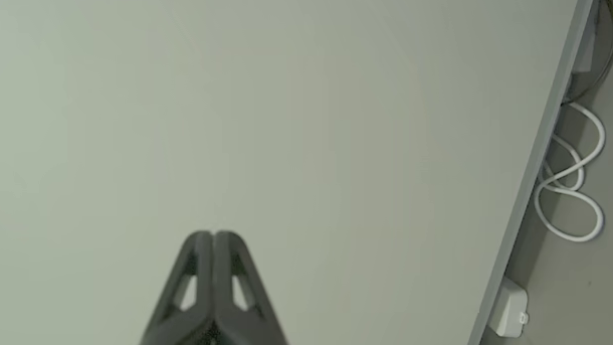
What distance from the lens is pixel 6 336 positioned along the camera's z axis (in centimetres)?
81.7

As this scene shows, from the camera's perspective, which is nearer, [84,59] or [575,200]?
[84,59]

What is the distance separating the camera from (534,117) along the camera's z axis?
2.518ft

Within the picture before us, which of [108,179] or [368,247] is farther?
[368,247]

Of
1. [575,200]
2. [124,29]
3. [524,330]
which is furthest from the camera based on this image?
[524,330]

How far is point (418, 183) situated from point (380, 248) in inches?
4.93

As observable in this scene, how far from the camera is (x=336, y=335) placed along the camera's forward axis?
2.965 ft

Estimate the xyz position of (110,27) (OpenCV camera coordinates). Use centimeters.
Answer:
(-25.9, -19.3, 63.4)

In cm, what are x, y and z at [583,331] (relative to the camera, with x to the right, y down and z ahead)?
(40.2, 23.4, 76.8)

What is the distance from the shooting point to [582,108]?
0.80 m

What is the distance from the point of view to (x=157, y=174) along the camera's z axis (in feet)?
2.39

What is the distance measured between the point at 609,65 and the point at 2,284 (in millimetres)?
999

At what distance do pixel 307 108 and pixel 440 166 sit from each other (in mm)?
224

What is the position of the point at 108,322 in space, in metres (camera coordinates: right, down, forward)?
(-0.359, 0.272, 0.832)

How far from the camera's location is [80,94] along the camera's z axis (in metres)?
0.66

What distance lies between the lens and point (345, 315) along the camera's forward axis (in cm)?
88.5

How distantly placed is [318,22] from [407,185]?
0.28 metres

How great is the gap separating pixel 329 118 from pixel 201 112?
18.2 cm

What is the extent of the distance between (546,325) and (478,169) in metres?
0.30

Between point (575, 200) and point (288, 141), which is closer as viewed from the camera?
point (288, 141)

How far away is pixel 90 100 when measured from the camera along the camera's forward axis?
668 mm

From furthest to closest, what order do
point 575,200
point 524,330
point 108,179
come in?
point 524,330, point 575,200, point 108,179

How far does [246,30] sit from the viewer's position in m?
0.66
